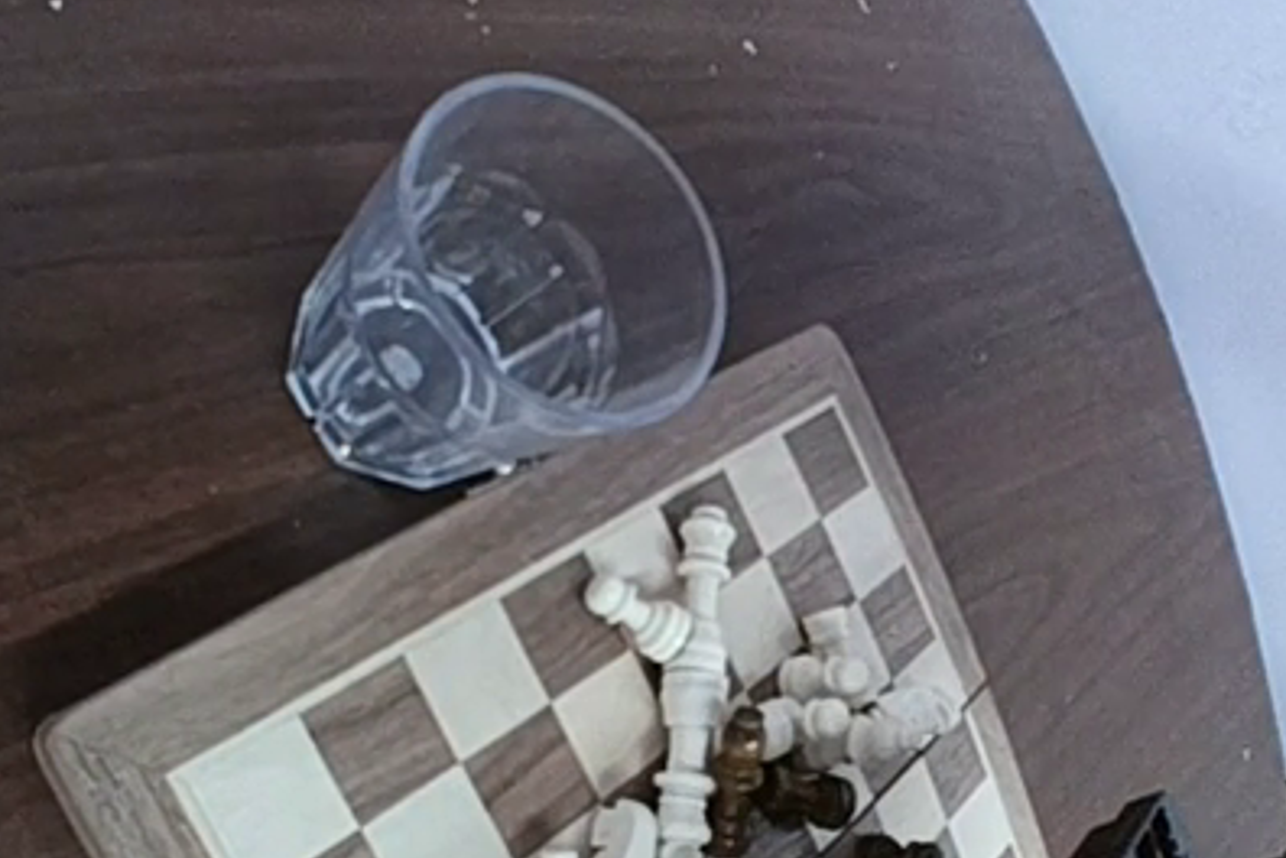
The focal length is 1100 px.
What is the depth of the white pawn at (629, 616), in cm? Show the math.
True span ≈ 2.8 cm
Edge pixels: (586, 597), (684, 641)
Apparent span = √((684 - 586)² + (641 - 597)²) = 107 px
Distance = focal length · true span / apparent span = 1100 · 2.8 / 107 = 28.8 cm
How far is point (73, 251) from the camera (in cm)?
25.6
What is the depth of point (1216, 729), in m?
0.546
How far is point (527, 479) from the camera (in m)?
0.287
